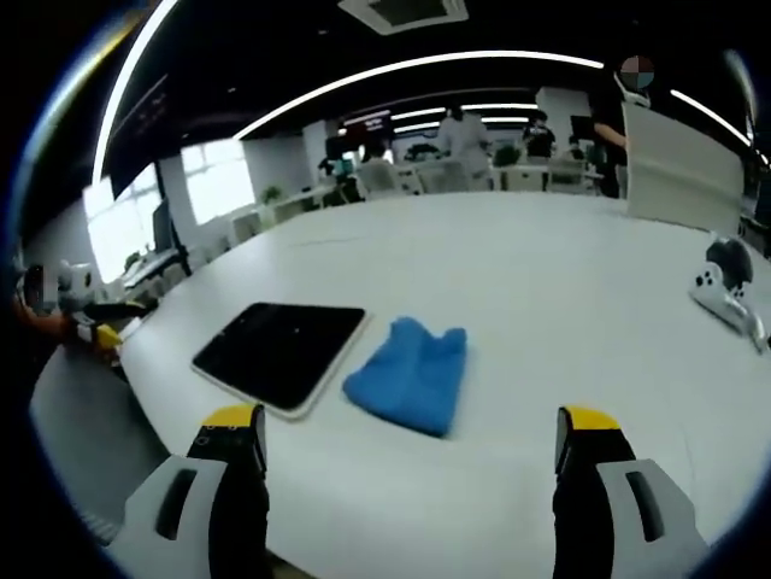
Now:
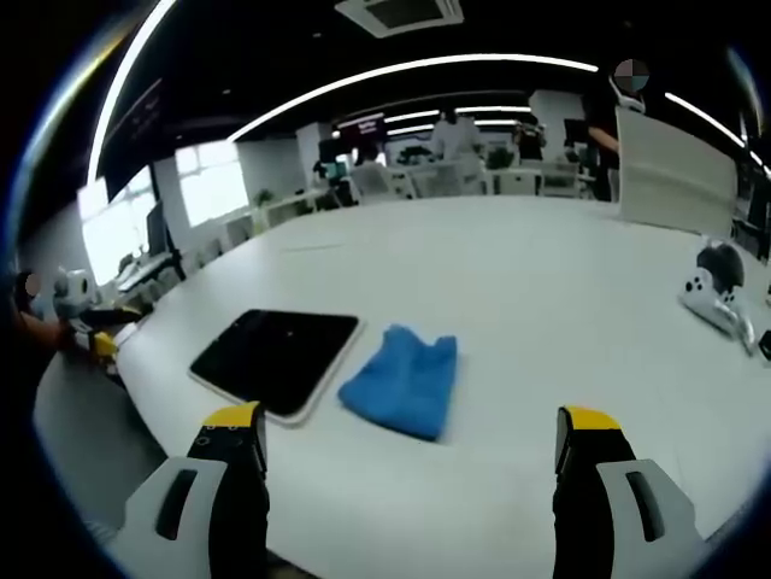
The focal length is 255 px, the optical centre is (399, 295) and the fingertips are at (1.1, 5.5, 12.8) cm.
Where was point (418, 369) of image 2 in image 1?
[426, 362]
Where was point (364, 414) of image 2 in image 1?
[369, 408]
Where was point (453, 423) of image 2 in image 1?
[461, 419]
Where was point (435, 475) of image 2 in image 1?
[441, 473]
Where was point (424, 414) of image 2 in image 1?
[431, 408]
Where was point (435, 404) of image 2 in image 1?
[443, 398]
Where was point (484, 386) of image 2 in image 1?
[494, 380]
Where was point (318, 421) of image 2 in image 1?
[322, 415]
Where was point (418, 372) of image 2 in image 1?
[426, 364]
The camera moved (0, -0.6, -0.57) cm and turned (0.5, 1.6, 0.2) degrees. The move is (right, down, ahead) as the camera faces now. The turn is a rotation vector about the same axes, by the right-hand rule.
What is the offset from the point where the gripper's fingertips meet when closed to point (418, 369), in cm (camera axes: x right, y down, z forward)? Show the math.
Same point in image 1: (426, 362)
Lens distortion: small
With the camera's turn undone = (426, 362) rotated by (-0.5, -1.6, -0.2) degrees = (419, 364)
Parallax in y = 364 − 369 = -5 px, too small to triangulate
Estimated depth ≈ 21.7 cm
Right of the camera ≈ 1.7 cm
Down from the camera ≈ 6.5 cm
Offset = (right, down, depth) − fingertips = (1.7, 6.5, 21.7) − (1.1, 5.5, 12.8) = (0.6, 1.0, 8.9) cm
Between the fingers? no
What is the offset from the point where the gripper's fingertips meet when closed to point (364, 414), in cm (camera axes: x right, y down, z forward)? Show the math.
Same point in image 1: (369, 408)
Lens distortion: small
With the camera's turn undone = (369, 408) rotated by (-0.5, -1.6, -0.2) degrees = (362, 411)
Parallax in y = 411 − 414 = -3 px, too small to triangulate
Estimated depth ≈ 18.8 cm
Right of the camera ≈ -2.9 cm
Down from the camera ≈ 9.5 cm
Offset = (right, down, depth) − fingertips = (-2.9, 9.5, 18.8) − (1.1, 5.5, 12.8) = (-4.0, 4.0, 6.0) cm
Between the fingers? no
